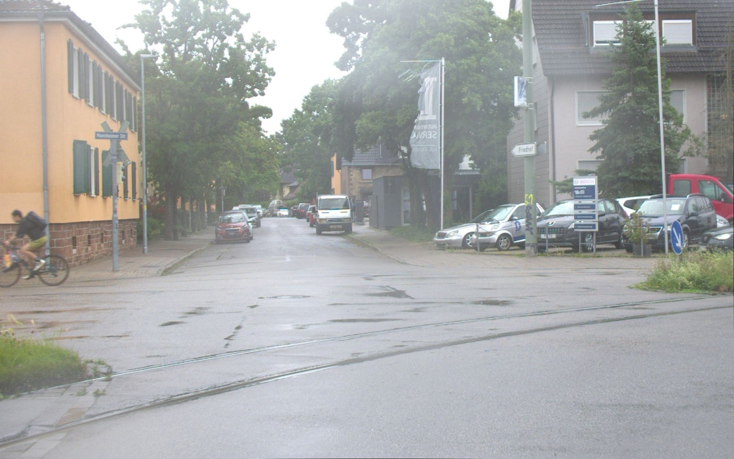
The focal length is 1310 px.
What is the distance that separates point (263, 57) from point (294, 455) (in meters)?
52.8

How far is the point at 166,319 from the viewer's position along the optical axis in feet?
59.1

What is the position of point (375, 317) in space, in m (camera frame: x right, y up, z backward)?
(0.14, -1.24, -17.65)

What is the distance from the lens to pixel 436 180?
60131 millimetres

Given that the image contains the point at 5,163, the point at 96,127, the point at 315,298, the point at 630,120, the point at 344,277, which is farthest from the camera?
the point at 630,120

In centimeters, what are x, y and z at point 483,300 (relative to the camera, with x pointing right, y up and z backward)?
(186, -117, -2046)

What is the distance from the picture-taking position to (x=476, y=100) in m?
50.1

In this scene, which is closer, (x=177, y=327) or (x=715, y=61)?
(x=177, y=327)

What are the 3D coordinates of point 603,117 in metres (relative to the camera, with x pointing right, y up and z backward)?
(10.08, 4.49, -55.23)

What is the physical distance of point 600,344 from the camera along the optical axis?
14214mm

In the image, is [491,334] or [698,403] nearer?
[698,403]

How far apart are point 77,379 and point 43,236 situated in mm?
17945

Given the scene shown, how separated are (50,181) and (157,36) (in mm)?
25419

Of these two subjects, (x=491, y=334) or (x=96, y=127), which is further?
(x=96, y=127)

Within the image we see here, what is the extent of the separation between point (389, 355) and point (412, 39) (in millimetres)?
40983

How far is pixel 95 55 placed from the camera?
38.4 m

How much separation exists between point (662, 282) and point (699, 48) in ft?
115

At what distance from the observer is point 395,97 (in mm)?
56534

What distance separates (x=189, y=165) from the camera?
195ft

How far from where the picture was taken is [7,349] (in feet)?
39.1

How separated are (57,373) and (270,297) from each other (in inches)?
409

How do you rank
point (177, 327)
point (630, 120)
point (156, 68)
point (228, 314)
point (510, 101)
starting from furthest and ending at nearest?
1. point (156, 68)
2. point (510, 101)
3. point (630, 120)
4. point (228, 314)
5. point (177, 327)

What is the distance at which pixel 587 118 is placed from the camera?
2170 inches
